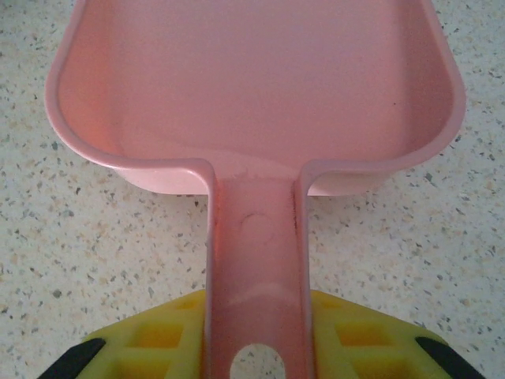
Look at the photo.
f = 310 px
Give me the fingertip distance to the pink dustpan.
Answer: Close to 81 millimetres.
